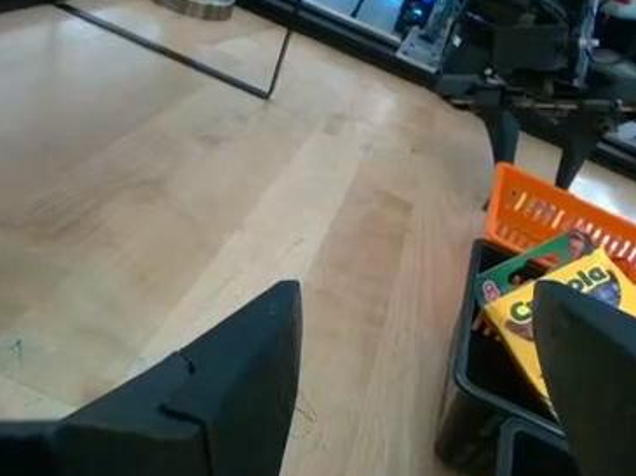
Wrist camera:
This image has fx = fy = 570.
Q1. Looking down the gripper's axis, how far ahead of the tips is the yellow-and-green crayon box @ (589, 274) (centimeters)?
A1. 14.4

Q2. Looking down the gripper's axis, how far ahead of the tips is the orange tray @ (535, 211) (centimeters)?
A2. 26.4

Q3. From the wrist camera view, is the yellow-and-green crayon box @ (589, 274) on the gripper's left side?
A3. No.

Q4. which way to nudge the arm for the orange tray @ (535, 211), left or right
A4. right

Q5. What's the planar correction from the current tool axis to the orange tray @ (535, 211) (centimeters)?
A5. 10.6 right, 8.3 down

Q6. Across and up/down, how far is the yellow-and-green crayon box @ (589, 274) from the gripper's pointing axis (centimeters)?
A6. 9.7 right, 6.9 down

